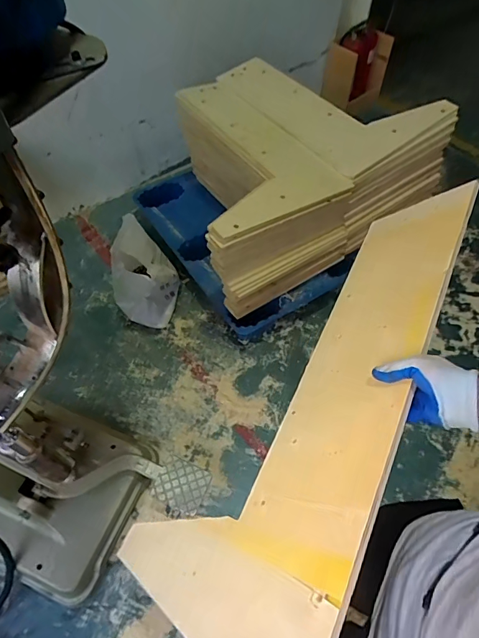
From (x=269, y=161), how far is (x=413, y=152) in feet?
2.288

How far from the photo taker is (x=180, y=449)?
146.6 cm

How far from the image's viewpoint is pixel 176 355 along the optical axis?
1703 mm

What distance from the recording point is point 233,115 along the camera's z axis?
5.110 feet

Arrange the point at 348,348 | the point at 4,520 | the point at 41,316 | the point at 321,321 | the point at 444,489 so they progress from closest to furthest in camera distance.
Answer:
the point at 41,316 < the point at 348,348 < the point at 4,520 < the point at 444,489 < the point at 321,321

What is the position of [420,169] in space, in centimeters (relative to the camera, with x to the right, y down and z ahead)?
(81.2, -67.2, 184.3)

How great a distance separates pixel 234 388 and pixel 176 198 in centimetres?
100.4

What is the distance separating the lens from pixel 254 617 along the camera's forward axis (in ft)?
1.630

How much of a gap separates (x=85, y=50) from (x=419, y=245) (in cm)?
58.6

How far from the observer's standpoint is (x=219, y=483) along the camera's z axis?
1.388 metres

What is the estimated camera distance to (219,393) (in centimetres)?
160.1

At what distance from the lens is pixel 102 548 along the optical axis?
1267 millimetres

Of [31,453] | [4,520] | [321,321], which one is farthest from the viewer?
[321,321]

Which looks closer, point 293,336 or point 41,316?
point 41,316

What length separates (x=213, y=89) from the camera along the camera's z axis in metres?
1.689

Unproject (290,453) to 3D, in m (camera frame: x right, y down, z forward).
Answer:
(0.078, 0.205, 0.627)

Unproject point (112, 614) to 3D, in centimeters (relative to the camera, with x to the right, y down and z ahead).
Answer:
(-37.5, 87.2, 120.9)

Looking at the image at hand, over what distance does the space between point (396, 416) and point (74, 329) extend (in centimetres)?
156.9

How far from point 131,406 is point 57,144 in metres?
1.262

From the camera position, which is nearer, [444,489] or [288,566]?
[288,566]

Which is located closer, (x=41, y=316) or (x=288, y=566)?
(x=41, y=316)

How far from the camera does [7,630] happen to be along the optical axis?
1.194 m

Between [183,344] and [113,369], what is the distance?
30.3cm
